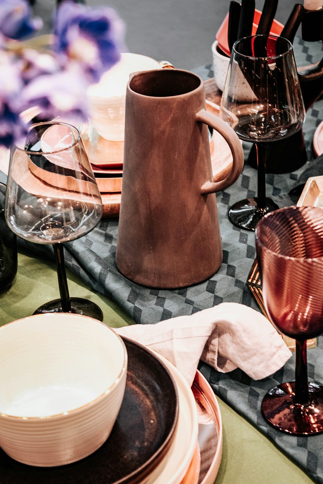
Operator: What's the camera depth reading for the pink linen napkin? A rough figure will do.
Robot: 817 millimeters
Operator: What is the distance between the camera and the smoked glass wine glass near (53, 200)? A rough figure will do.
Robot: 871 millimeters
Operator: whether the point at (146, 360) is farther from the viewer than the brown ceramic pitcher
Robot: No
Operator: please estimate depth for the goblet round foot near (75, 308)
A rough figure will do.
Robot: 912 millimeters
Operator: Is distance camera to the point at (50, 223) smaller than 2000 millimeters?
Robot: Yes
